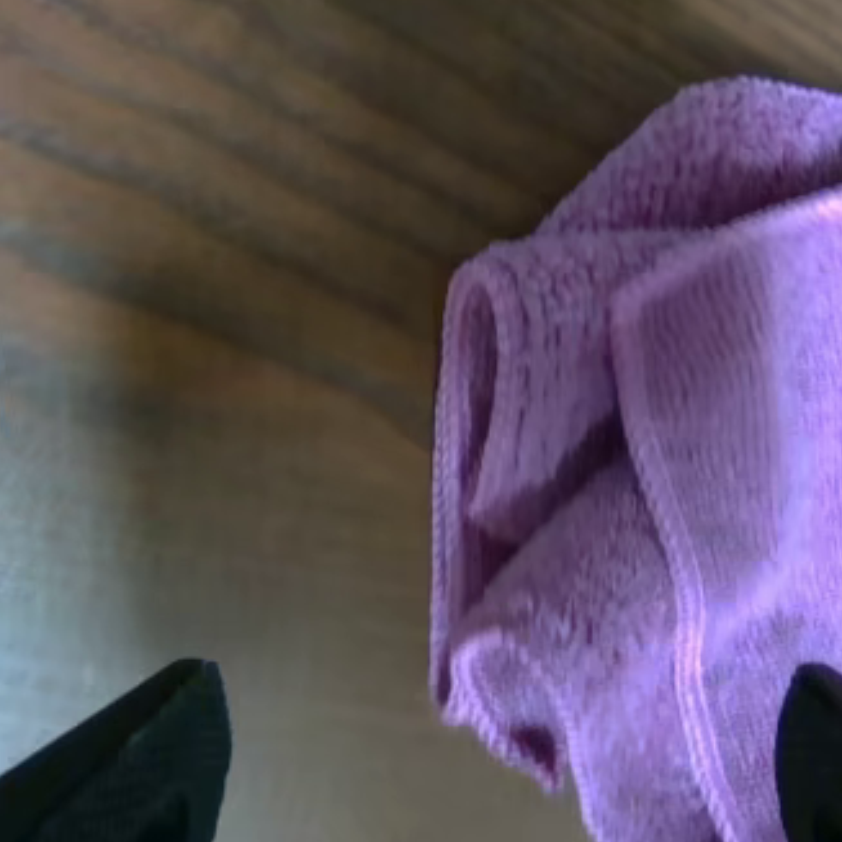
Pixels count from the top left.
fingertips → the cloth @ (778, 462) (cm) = 7.6
